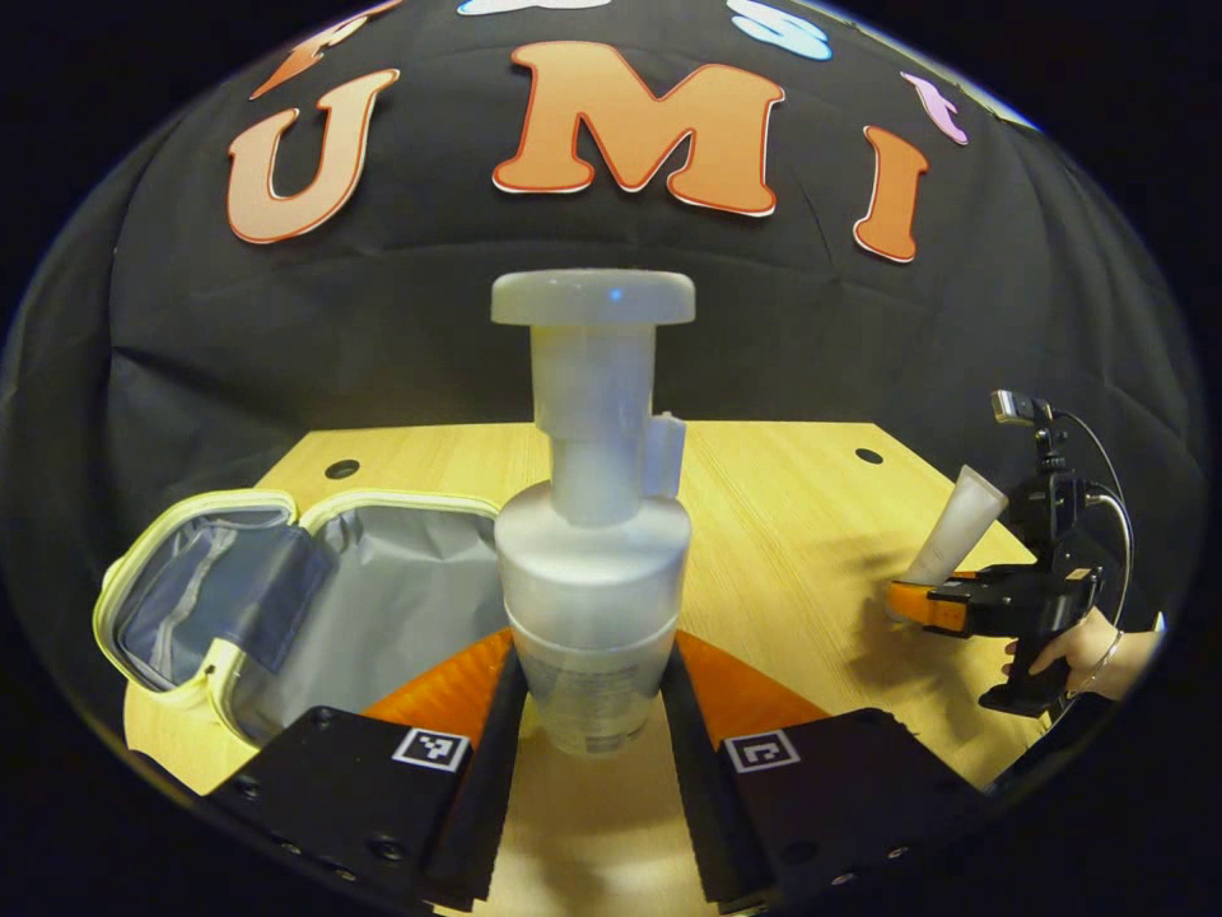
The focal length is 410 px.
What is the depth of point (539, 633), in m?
0.091
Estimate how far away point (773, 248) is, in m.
0.482
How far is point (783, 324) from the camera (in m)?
0.567
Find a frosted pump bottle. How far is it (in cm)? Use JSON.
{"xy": [593, 530], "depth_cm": 8.6}
